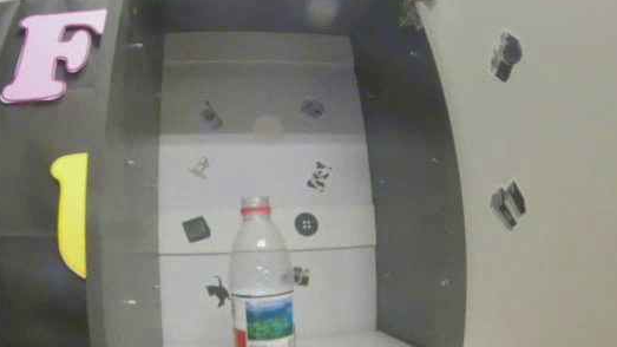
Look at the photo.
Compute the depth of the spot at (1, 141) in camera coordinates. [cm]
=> 66.3 cm
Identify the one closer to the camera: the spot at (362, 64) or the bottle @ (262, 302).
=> The bottle @ (262, 302)
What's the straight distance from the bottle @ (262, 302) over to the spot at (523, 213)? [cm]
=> 26.1 cm
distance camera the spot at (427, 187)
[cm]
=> 48.7 cm
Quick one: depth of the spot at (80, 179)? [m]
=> 0.675 m
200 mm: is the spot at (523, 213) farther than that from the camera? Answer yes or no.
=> Yes
